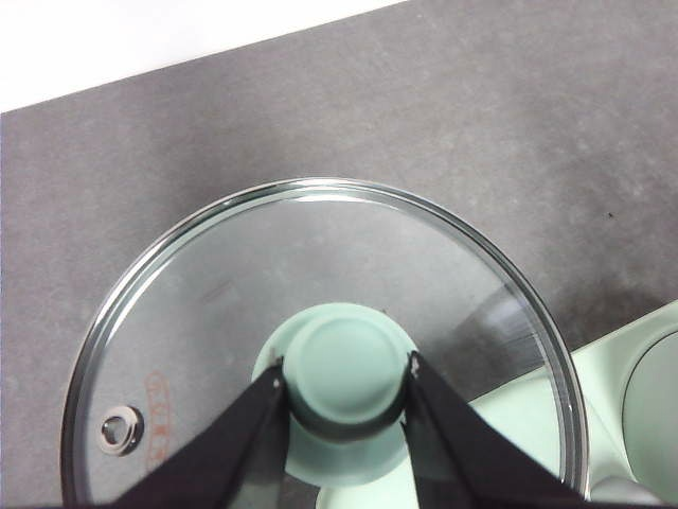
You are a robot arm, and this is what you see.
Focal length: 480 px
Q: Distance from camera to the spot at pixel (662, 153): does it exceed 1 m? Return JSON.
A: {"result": false}
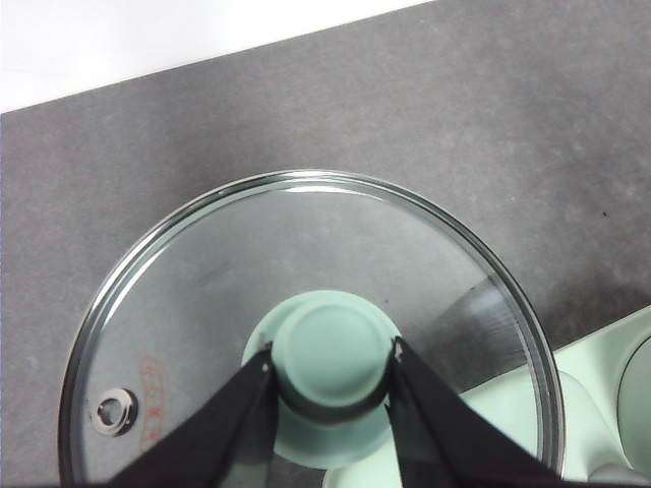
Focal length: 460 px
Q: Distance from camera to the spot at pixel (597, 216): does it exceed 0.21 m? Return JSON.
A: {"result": true}
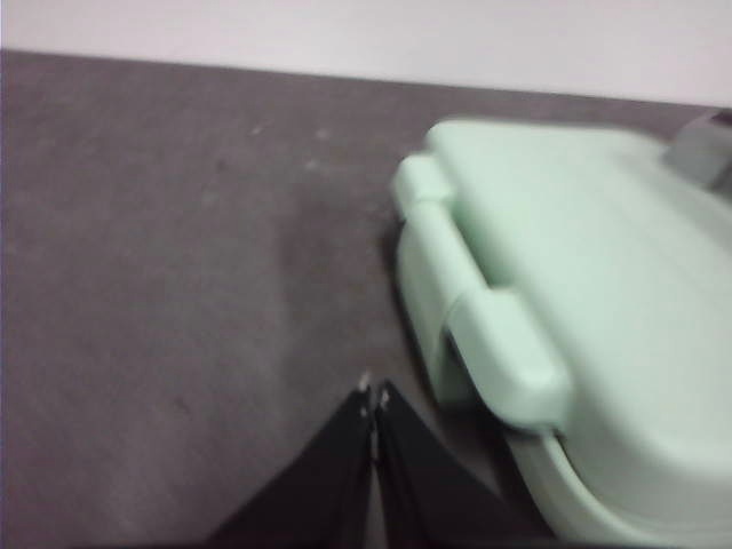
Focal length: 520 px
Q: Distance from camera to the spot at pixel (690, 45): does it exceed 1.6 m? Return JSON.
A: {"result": false}
